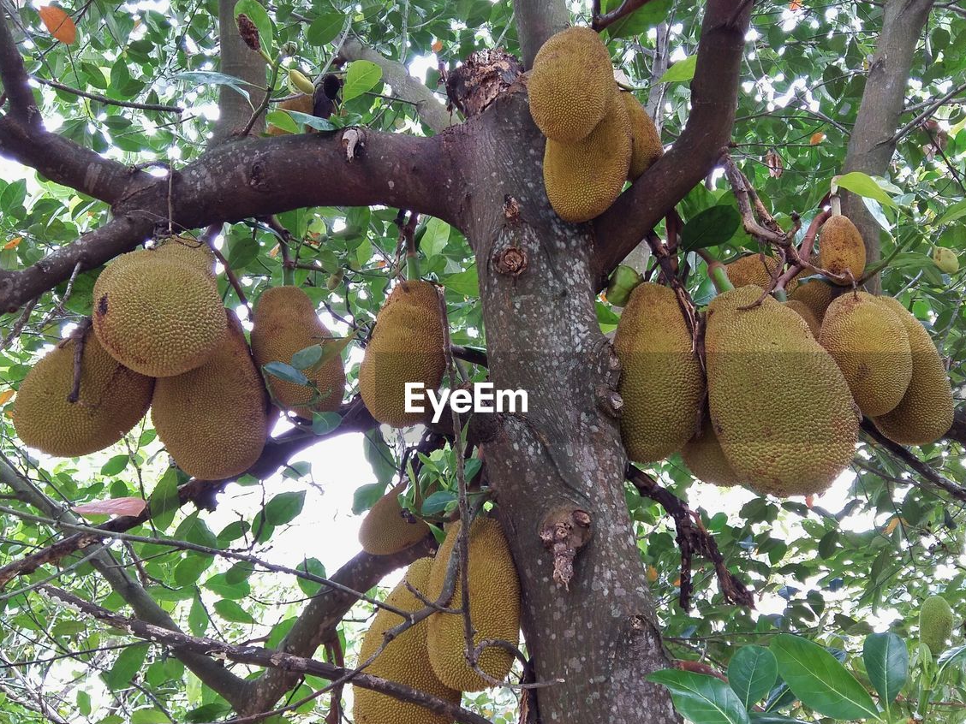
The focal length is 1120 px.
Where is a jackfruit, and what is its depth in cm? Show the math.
Location: (777, 397)
Edges: (732, 292), (816, 491)
Apparent span = √((816 - 732)² + (491 - 292)²) = 216 px
Physical span ≈ 39.4 cm
Depth = focal length · physical span / apparent span = 1120 · 39.4 / 216 = 204.3 cm
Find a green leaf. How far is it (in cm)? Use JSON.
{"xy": [710, 706], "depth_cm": 156.7}
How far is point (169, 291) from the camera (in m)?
2.227
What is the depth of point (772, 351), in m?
2.054
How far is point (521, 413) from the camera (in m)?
2.001
